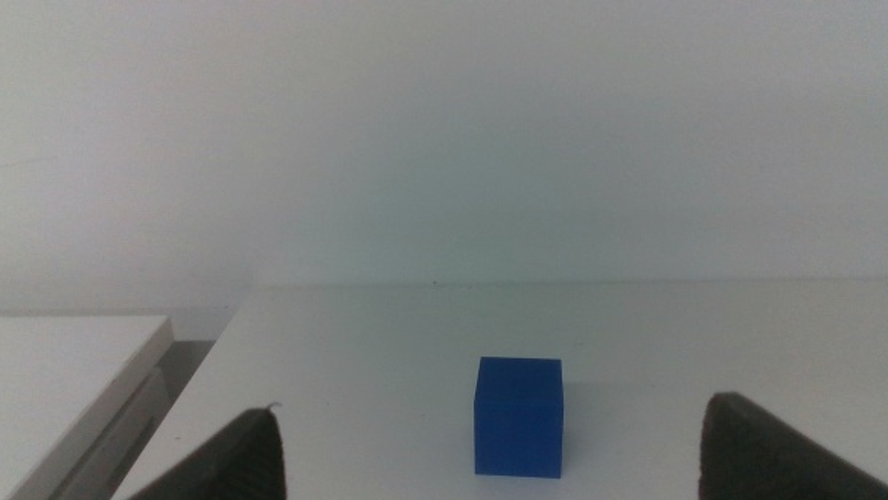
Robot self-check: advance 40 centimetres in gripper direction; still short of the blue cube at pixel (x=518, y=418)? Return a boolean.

False

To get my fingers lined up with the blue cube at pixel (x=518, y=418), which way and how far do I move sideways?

Right: 2.4 centimetres.

